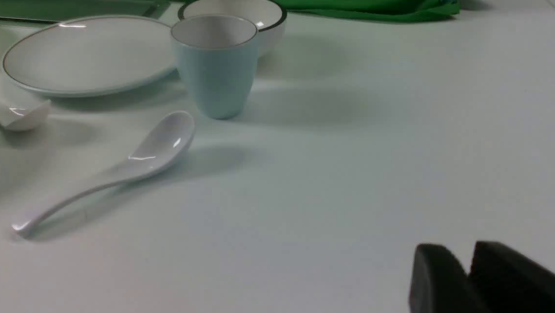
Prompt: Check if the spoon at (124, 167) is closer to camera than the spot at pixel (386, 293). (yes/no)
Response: no

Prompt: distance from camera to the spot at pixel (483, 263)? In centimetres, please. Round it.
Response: 10 cm

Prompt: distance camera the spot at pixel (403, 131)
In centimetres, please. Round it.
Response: 38 cm

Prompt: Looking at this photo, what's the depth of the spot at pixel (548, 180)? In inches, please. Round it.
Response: 13 in

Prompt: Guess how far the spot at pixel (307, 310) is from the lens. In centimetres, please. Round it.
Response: 25 cm

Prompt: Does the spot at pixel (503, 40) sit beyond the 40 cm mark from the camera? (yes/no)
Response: yes

